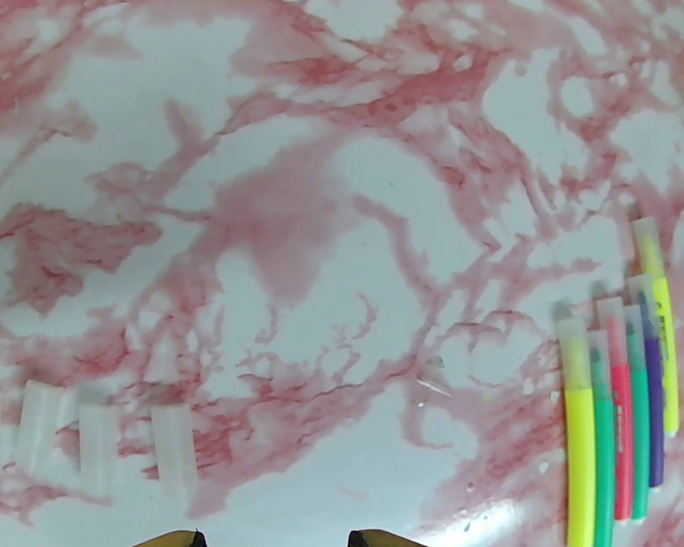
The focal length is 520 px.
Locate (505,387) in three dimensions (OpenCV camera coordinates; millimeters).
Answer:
(79, 53, 236)

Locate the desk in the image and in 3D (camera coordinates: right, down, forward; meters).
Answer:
(290,205), at (-0.021, -0.028, 0.216)

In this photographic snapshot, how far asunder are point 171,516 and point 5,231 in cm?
13.8

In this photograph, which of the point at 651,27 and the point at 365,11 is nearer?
the point at 365,11

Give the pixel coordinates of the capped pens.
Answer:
[618,406]

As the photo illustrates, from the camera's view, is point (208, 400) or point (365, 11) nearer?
point (208, 400)

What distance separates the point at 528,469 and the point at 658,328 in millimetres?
113

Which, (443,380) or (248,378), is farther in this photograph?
(443,380)

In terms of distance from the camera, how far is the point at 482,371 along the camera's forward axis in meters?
0.233

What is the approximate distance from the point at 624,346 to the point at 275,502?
194mm

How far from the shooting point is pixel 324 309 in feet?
0.707

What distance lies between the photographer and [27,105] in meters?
0.188

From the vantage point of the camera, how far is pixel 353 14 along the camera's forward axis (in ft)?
0.771

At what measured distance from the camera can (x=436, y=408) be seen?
0.225 m

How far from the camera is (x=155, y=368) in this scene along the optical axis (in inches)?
7.65

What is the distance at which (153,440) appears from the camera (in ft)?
0.626

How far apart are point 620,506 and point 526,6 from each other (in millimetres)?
294

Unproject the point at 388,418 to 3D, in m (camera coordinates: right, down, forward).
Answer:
(0.021, 0.062, 0.218)

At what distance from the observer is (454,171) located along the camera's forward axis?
0.784 feet
